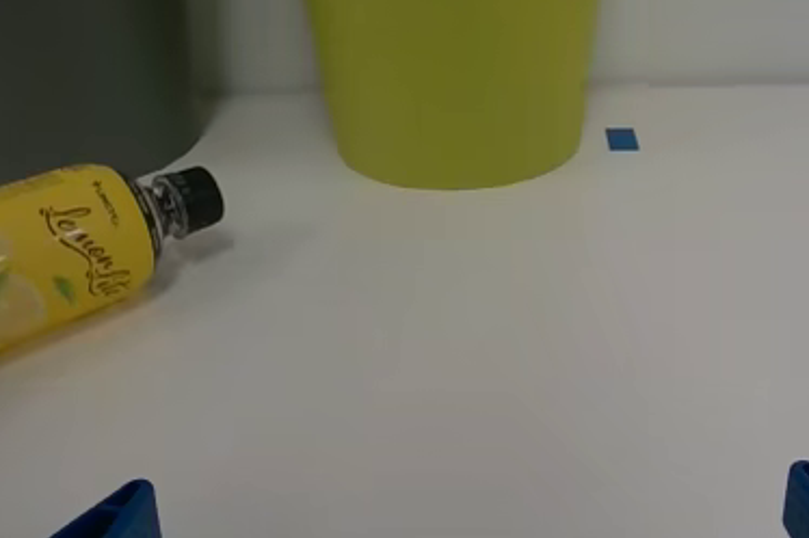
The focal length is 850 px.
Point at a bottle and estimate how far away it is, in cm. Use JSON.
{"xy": [20, 260], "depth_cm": 33.5}
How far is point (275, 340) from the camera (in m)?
0.362
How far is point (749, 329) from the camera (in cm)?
36.1
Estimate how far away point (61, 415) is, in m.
0.322
